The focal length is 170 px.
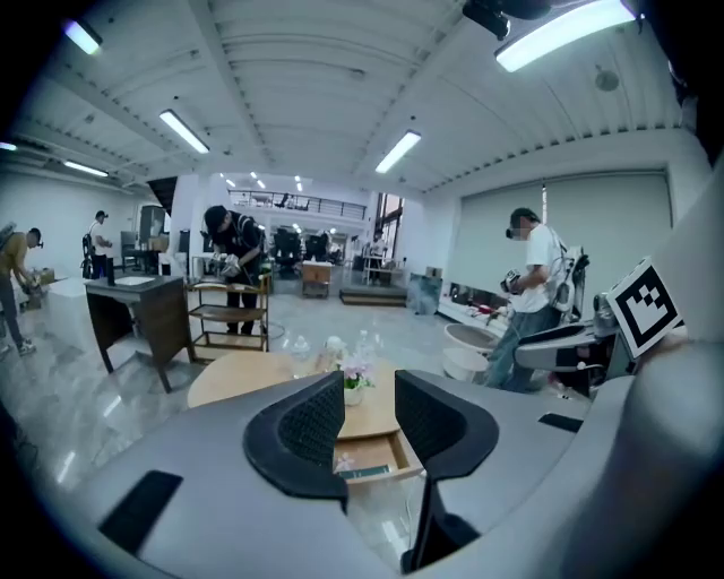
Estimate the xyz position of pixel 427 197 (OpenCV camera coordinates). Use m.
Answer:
(1.463, -2.339, 3.847)

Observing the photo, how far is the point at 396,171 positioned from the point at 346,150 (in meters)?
1.087

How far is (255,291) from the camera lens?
1.184m

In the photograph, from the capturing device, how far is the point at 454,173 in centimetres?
268.1

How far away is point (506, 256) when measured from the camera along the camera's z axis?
2.292 metres

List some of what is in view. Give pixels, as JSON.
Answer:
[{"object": "drawer", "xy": [367, 452]}]

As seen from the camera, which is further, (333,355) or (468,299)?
(468,299)

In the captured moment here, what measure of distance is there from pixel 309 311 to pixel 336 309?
0.509m

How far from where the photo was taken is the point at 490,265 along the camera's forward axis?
2.563 m

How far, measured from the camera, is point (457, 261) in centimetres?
322.1

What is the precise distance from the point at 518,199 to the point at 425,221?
219.3 cm

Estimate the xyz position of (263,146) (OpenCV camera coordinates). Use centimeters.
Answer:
(-176.5, -242.9, 209.6)

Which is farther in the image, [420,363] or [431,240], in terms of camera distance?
[431,240]

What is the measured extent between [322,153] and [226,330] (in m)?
3.207

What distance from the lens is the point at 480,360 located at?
145.3cm

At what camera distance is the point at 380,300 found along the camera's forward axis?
3.685m

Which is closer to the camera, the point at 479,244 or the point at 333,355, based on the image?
the point at 333,355

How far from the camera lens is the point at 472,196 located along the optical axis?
110.92 inches
